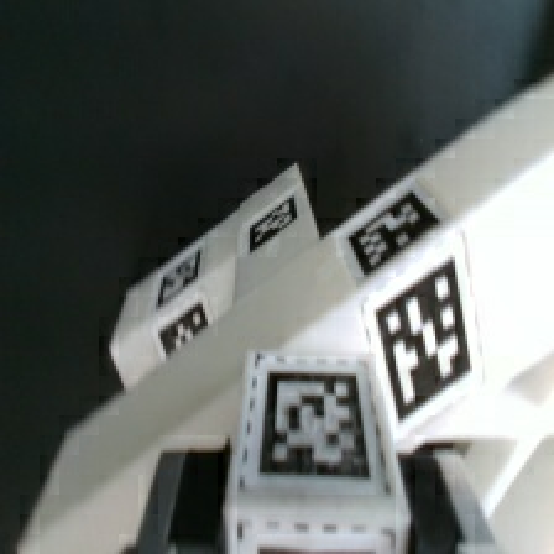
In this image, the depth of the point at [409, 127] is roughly 191 millimetres.
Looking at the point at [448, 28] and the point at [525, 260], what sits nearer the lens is the point at [525, 260].
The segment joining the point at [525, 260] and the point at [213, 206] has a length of 133 millimetres.
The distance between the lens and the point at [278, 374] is 81 millimetres.
